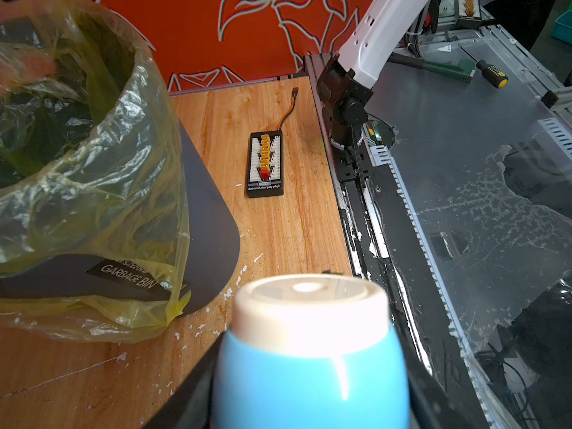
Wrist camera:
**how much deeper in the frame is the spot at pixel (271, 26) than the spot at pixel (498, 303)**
0.275 m

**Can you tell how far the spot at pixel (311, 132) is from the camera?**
0.518 m

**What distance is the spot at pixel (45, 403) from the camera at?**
0.356 m

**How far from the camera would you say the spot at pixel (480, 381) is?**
0.285 m

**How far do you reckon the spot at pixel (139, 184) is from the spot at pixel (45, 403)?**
0.380 m

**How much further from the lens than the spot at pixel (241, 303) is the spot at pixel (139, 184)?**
0.098 m

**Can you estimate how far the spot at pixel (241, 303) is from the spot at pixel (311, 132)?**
0.494 m

